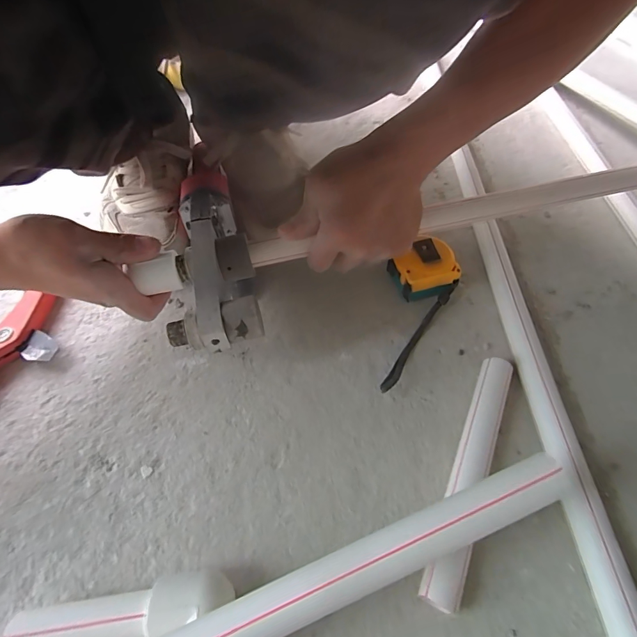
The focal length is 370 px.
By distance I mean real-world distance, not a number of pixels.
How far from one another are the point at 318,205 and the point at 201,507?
26.0cm

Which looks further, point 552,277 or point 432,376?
point 552,277

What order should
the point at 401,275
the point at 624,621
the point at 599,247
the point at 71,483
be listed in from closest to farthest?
1. the point at 624,621
2. the point at 71,483
3. the point at 401,275
4. the point at 599,247

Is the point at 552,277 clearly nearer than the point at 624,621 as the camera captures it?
No

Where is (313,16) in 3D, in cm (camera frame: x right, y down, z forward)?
(-0.2, -10.7, 13.3)

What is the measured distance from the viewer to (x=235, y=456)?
312mm

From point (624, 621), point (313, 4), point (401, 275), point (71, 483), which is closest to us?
point (313, 4)

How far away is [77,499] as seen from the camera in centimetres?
29.5

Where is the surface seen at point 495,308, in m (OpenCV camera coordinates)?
(0.187, -0.010, 0.392)

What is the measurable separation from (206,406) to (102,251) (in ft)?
0.517

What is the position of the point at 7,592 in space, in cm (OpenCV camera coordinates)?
(-21.8, 19.2, 26.1)

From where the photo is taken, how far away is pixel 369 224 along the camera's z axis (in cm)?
31.0

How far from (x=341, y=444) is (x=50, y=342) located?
0.982 ft

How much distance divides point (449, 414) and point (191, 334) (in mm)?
229

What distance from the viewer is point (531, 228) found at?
475 mm

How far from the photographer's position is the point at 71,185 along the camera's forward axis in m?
0.597

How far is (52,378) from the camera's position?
355 mm

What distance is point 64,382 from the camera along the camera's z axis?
13.87 inches

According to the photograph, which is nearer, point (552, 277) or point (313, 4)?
point (313, 4)

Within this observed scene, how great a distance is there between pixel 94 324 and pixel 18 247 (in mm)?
131

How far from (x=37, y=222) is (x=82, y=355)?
0.140 metres

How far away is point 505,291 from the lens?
1.257 feet

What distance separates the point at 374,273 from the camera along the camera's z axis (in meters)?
0.419
